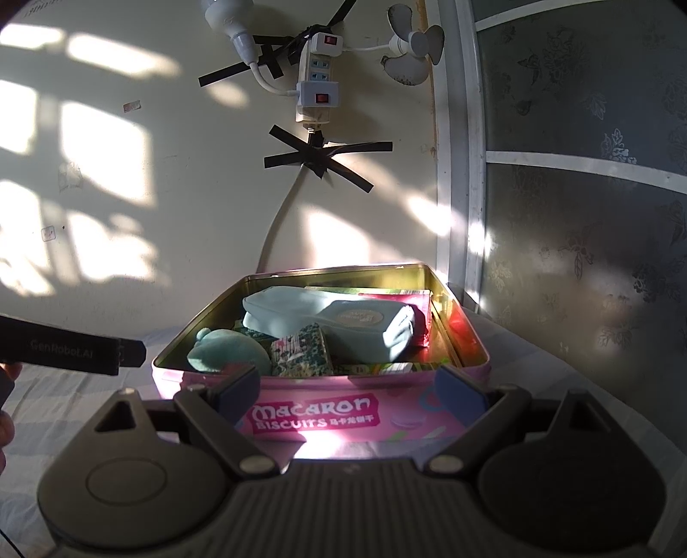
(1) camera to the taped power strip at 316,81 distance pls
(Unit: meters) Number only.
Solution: 0.397
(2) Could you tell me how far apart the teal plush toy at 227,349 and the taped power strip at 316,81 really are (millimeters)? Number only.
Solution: 391
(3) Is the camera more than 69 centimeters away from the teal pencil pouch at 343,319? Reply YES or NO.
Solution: NO
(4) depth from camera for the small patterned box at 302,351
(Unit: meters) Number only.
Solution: 0.293
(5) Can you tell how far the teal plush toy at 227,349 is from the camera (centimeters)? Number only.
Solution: 27.1
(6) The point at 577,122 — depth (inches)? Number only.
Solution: 12.8
